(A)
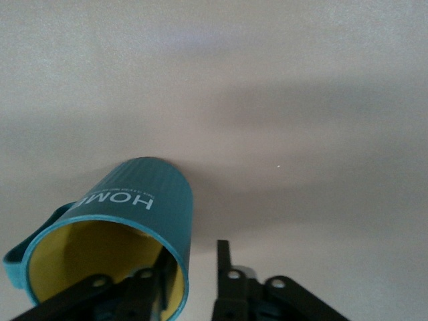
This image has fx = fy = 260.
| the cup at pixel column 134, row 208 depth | 5 inches |
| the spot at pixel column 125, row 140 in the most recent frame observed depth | 8 inches |
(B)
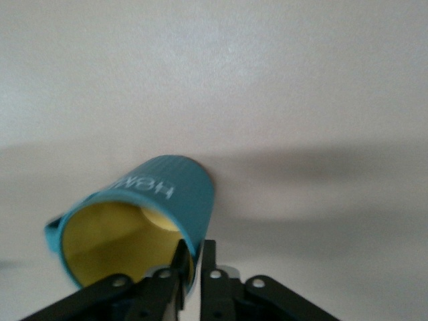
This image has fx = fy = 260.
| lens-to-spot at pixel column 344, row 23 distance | 7 inches |
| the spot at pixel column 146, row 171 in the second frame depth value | 7 inches |
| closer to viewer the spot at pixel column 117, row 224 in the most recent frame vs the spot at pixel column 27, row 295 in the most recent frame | the spot at pixel column 117, row 224 in the most recent frame |
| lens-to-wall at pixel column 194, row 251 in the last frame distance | 6 inches |
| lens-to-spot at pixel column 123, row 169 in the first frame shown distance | 7 inches |
